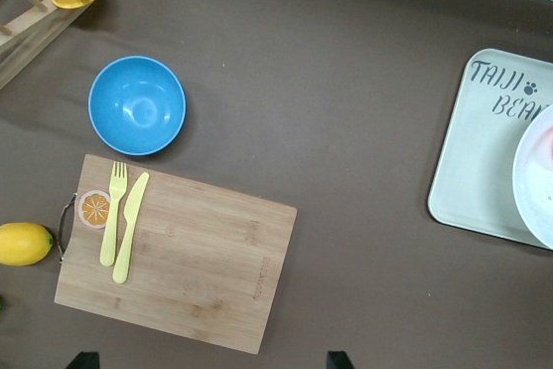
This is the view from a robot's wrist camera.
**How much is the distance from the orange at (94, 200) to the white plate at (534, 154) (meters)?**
Roughly 0.674 m.

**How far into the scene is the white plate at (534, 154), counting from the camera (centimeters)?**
Roughly 58.4 cm.

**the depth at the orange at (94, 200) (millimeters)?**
Roughly 581 mm.

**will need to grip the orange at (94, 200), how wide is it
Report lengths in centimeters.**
Roughly 4.7 cm.

